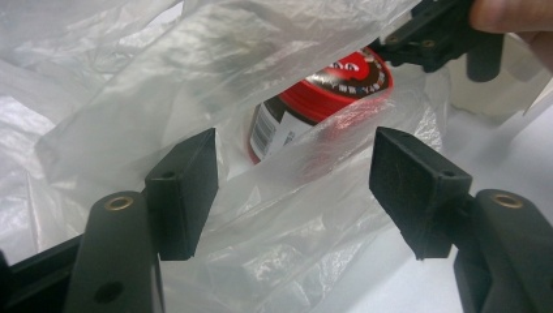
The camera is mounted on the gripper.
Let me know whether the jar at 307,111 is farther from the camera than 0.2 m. No
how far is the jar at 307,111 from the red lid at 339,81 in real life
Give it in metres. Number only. 0.021
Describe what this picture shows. A red and black round container with a barcode sits in a clear plastic bag, with black gripper jaws in front and part of a hand at the top right.
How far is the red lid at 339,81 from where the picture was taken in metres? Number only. 0.134
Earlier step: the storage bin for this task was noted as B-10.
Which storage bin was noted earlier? The storage bin noted earlier was B-10.
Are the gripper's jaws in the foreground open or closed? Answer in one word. Open
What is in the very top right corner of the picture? A person's fingers
